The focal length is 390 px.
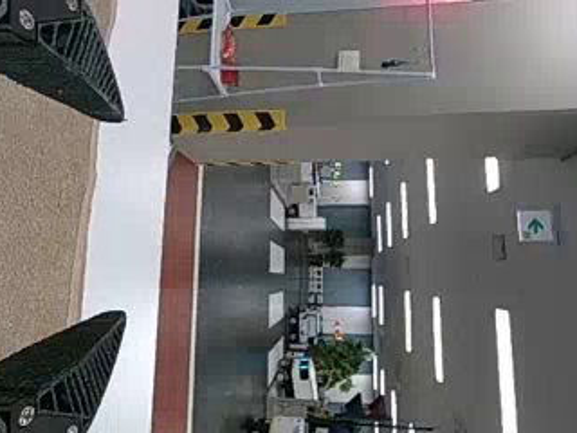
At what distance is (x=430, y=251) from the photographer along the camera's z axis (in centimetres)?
666.2

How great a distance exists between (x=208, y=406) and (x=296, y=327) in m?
6.280

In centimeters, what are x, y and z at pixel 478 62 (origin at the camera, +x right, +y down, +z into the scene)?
(103.3, -83.9, 213.9)

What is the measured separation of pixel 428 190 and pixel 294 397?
4.125 m

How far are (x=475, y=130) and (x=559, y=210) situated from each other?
1.087m

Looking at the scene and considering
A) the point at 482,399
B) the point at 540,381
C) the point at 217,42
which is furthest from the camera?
the point at 482,399

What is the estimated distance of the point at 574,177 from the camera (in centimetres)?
267.8

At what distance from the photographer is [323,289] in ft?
38.678

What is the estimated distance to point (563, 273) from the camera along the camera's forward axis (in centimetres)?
279.6

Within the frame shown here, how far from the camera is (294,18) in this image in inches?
91.44

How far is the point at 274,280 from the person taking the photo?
7.156 metres

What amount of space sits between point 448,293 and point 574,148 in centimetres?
344.0

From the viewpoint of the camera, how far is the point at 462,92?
6.961 feet

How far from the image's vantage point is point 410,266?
27.089ft

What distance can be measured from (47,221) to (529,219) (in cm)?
319.4

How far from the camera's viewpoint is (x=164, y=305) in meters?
2.661

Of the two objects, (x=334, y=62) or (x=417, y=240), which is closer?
(x=334, y=62)

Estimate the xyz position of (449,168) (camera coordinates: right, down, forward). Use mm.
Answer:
(2278, -675, 5577)

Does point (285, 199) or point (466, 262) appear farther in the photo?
point (285, 199)

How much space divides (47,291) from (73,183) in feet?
0.338

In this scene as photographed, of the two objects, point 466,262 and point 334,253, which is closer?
point 466,262

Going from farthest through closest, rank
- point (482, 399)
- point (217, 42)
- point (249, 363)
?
point (249, 363) > point (482, 399) > point (217, 42)

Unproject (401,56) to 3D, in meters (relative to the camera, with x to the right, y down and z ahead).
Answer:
(0.630, -0.894, 2.198)
